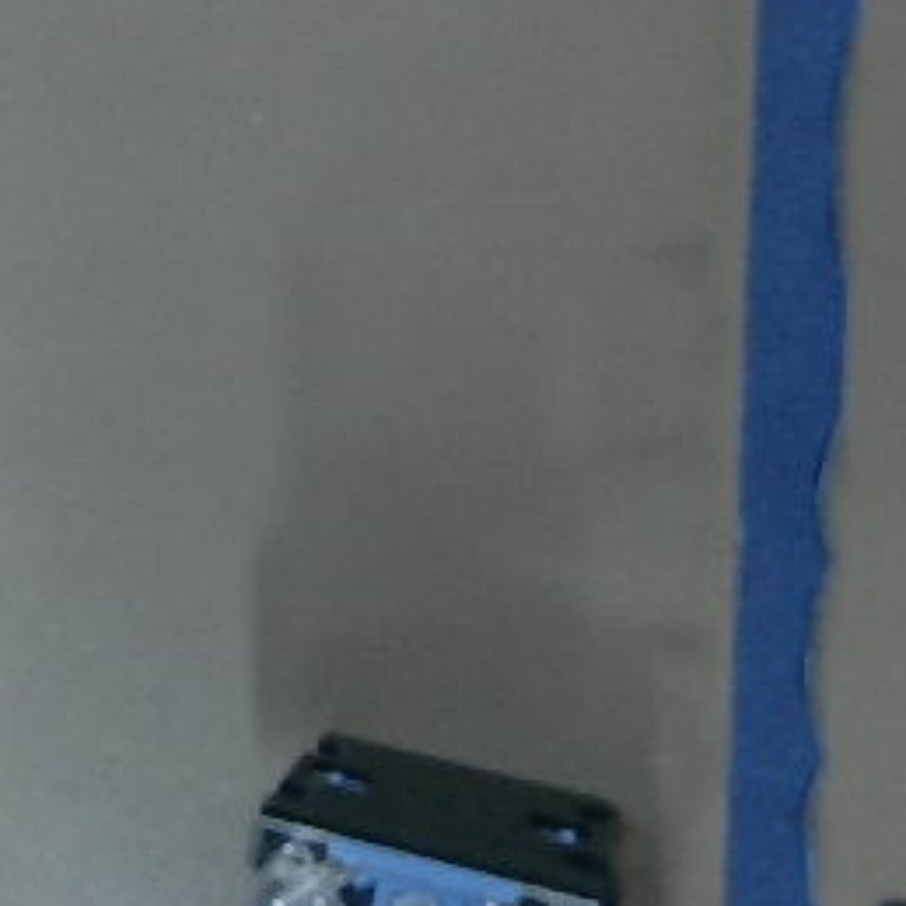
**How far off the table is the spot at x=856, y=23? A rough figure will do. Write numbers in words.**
zero centimetres

